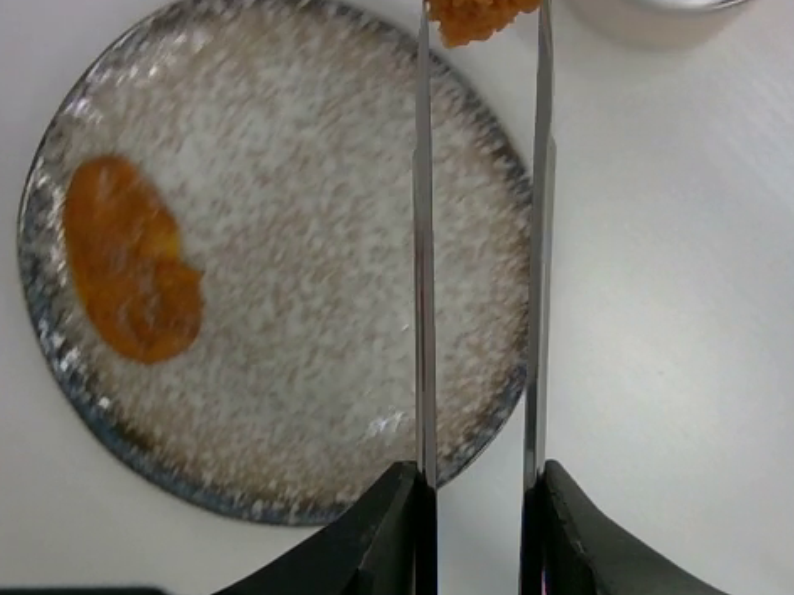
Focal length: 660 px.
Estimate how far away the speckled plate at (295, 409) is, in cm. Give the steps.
Actual span ≈ 20.7 cm
Opposite edges: (19, 256), (411, 258)
Span in the image = sqrt((411 - 19)^2 + (258 - 256)^2) = 392 px
Distance = focal length * actual span / span in the image = 660 * 20.7 / 392 = 34.9 cm
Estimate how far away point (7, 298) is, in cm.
36.9
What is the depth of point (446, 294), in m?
0.345
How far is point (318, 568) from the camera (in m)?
0.087
